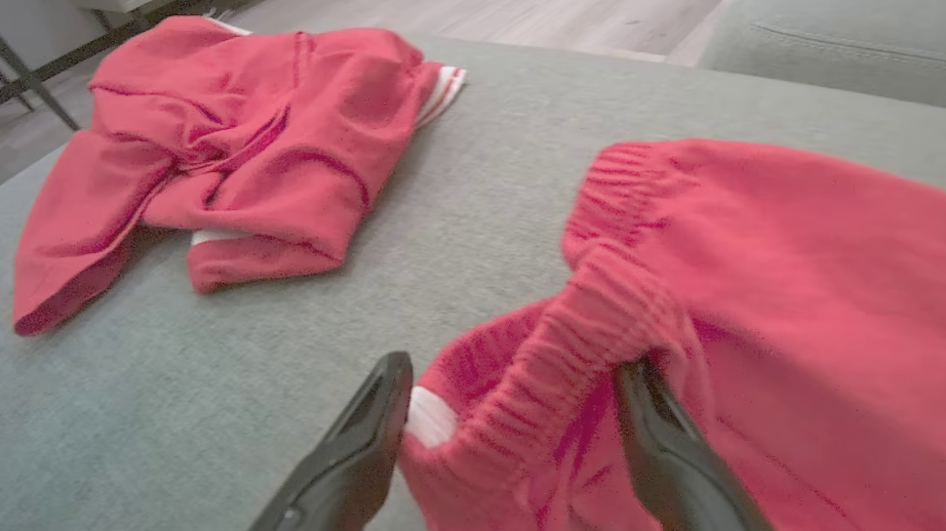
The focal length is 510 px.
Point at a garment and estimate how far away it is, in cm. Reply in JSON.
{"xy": [237, 137], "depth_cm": 23.4}
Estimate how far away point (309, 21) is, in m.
1.529
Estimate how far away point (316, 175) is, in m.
0.203
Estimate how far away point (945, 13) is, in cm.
35.3
